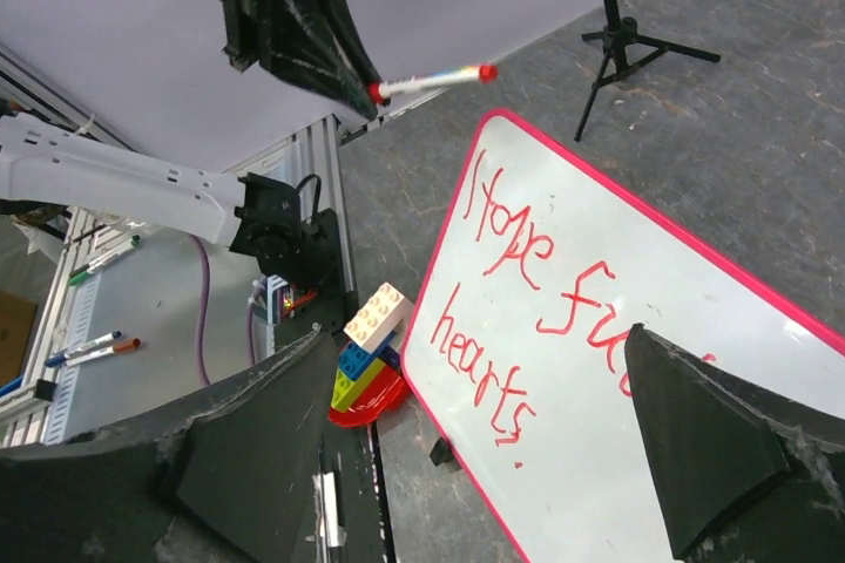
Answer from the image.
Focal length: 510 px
Lateral offset direction of the whiteboard located at x=512, y=368 relative to the TCP: left or right? Reply in plain English.
Compared with the jaws, the whiteboard located at x=512, y=368 is off to the right.
After a 200 mm push forward along its pointing axis, is the end effector still shy of the whiteboard located at x=512, y=368? Yes or no?
No
